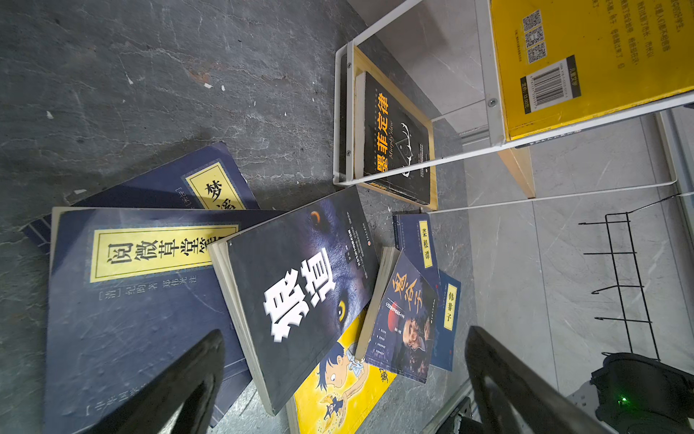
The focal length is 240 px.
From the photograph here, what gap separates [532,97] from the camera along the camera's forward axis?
9.03 inches

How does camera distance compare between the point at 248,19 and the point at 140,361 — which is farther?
the point at 248,19

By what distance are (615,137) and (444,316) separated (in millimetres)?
679

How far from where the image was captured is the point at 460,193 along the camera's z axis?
0.802 meters

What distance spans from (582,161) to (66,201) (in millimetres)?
1048

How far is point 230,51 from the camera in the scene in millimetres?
252

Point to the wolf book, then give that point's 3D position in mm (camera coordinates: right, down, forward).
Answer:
(300, 293), at (-45, 79, 236)

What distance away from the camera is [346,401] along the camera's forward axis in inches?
11.55

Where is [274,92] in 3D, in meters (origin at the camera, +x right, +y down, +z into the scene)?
(-0.085, -0.126, 0.288)

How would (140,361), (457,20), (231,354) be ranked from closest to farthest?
(140,361), (231,354), (457,20)

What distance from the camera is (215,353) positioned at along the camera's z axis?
8.9 cm

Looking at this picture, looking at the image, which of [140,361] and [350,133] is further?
[350,133]

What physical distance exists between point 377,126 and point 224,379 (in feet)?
1.053

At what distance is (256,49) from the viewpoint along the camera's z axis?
276mm

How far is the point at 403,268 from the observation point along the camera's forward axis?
38.4cm

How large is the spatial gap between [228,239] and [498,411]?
176mm

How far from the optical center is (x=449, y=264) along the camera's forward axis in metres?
0.652

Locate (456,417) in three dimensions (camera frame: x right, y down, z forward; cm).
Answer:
(24.9, 44.7, 54.9)
